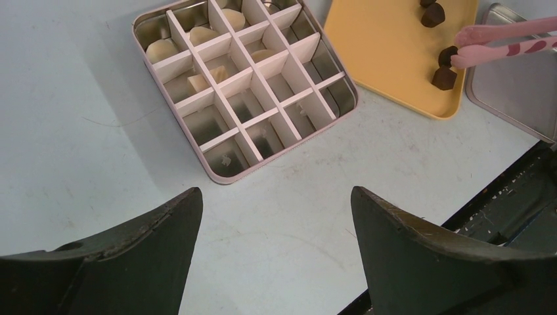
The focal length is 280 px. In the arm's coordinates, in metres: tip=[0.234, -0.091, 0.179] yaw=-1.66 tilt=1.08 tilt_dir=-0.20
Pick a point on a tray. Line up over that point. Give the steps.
Tray: pixel (232, 118)
Where the gripper would land: (243, 202)
Gap right in the image ≈ -0.018 m
Gap up in the image ≈ 0.079 m
Image right, in the arm's axes = (cos(yaw), sin(yaw)) = (cos(-1.66), sin(-1.66)) = (-0.089, -0.996)
Image up, in the arm's axes = (-sin(yaw), cos(yaw)) = (0.996, -0.089)
Move = gap right · image right + gap up · image up = -0.018 · (-0.089, -0.996) + 0.079 · (0.996, -0.089) = (0.080, 0.011) m
Goal = tip + move = (0.234, -0.091) + (0.080, 0.011) = (0.314, -0.080) m
Length of the move = √(0.080² + 0.011²) = 0.081 m
Lined up before the move (within 0.02 m)? 0.081 ≥ 0.02, so no
